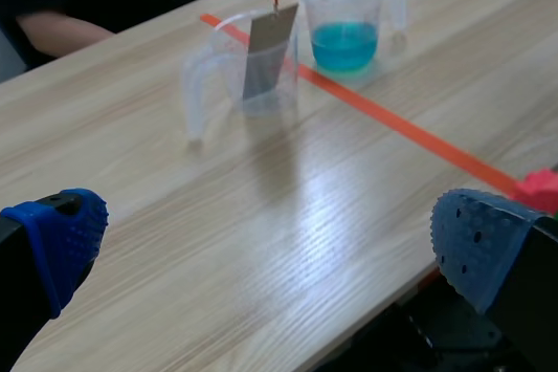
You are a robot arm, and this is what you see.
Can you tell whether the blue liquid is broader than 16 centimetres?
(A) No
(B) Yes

(A) No

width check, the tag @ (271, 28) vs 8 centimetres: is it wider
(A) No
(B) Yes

(A) No

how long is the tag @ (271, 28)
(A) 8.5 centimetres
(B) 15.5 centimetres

(A) 8.5 centimetres

